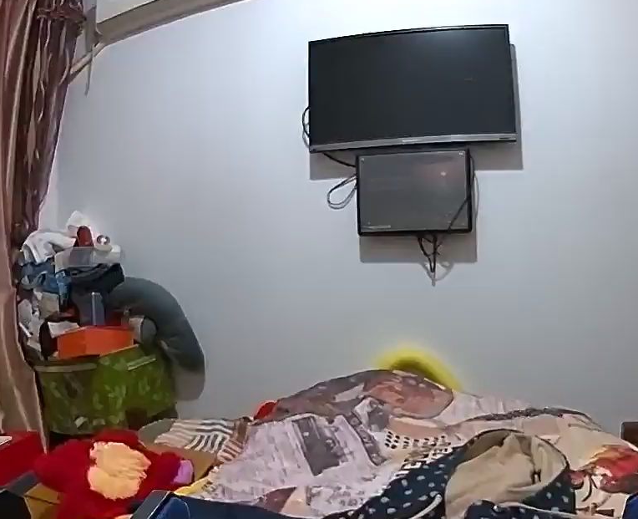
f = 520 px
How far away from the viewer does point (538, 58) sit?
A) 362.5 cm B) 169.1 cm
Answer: B
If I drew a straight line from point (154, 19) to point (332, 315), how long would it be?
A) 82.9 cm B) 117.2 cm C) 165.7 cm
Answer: C
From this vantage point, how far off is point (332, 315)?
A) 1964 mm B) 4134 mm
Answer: A
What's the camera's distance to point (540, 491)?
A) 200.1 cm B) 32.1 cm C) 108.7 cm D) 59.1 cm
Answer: D
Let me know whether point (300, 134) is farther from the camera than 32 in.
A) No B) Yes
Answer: B
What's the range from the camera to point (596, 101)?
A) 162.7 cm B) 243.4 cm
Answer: A
